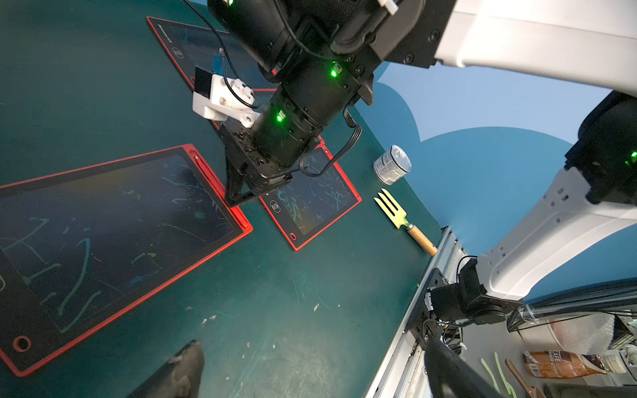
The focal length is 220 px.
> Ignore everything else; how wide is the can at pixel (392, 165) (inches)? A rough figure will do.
4 inches
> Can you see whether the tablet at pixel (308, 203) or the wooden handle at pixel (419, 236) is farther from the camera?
the wooden handle
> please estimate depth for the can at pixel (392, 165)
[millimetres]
520 millimetres
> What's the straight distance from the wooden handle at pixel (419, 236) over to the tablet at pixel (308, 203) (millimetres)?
292 millimetres
